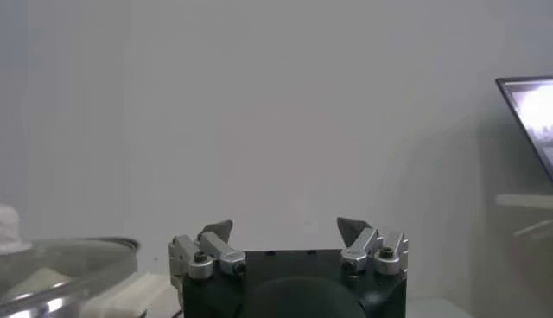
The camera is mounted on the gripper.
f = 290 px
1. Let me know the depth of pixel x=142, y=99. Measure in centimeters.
~59.7 centimeters
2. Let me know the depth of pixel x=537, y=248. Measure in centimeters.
~59.8 centimeters
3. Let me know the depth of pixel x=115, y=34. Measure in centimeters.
~60.3 centimeters
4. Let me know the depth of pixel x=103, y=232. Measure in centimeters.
~58.8 centimeters
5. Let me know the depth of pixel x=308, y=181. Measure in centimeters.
~59.3 centimeters
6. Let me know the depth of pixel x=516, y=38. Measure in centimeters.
~62.5 centimeters
